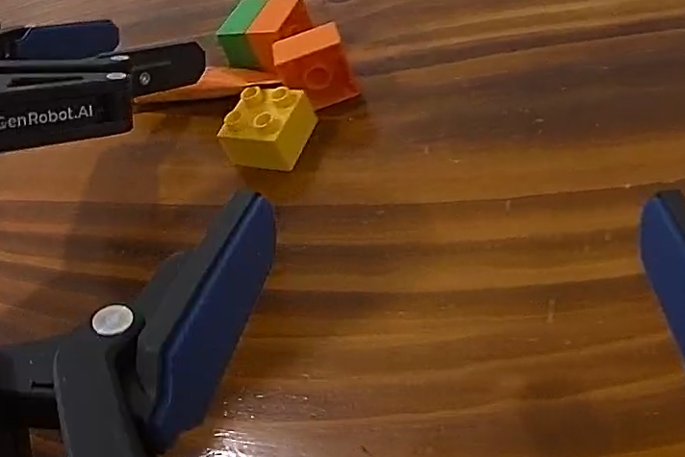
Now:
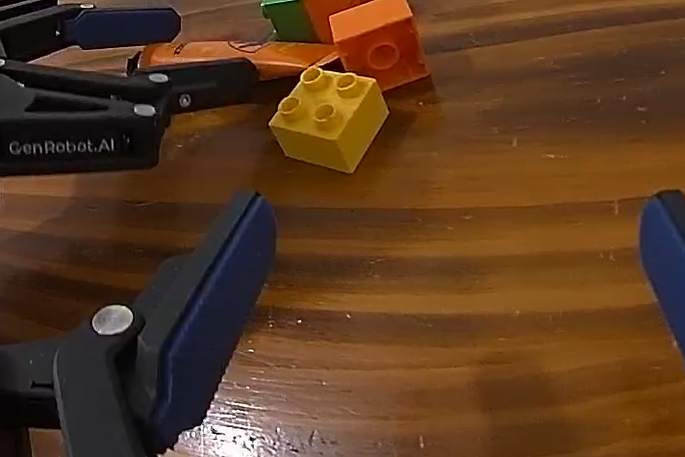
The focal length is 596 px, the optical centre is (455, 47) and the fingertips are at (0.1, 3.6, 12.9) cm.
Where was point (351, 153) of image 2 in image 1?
[288, 153]
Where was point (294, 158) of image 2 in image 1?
[238, 164]
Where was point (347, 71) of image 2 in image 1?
[284, 87]
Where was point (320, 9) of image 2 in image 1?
[262, 41]
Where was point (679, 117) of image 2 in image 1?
[575, 127]
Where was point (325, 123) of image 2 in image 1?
[264, 128]
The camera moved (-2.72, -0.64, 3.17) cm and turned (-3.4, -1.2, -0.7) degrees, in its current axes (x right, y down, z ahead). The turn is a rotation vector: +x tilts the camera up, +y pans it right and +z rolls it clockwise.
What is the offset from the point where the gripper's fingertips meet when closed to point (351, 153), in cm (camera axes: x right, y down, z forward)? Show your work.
In image 1: (288, 153)
Lens distortion: too large to triangulate
Depth ~ 20.6 cm
Right of the camera = (x - centre x) * depth / focal length = (351 - 455) * 20.6 / 596 = -3.6 cm
Down from the camera = (y - centre y) * depth / focal length = (153 - 47) * 20.6 / 596 = 3.7 cm
Offset = (right, down, depth) - fingertips = (-3.6, 3.7, 20.6) - (0.1, 3.6, 12.9) = (-3.7, 0.1, 7.7) cm
Between the fingers? no
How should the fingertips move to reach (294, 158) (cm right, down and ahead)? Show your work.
In image 1: (238, 164)
Lens distortion: too large to triangulate
Depth ~ 21.6 cm
Right of the camera ~ -6.0 cm
Down from the camera ~ 4.2 cm
Offset = (right, down, depth) - fingertips = (-6.0, 4.2, 21.6) - (0.1, 3.6, 12.9) = (-6.1, 0.6, 8.7) cm
Between the fingers? no
